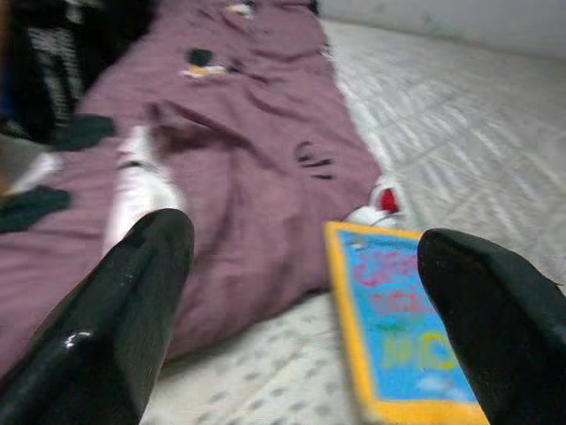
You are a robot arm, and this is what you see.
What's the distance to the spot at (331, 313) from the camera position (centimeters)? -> About 30.2 centimeters.
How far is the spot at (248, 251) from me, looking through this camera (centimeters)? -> About 27.1 centimeters.
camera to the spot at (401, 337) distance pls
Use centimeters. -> About 28.6 centimeters.
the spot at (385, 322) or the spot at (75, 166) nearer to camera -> The spot at (385, 322).
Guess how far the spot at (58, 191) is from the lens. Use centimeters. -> About 34.2 centimeters.
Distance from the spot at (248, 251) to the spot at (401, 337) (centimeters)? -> About 14.1 centimeters.
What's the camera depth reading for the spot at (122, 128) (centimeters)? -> About 45.6 centimeters.
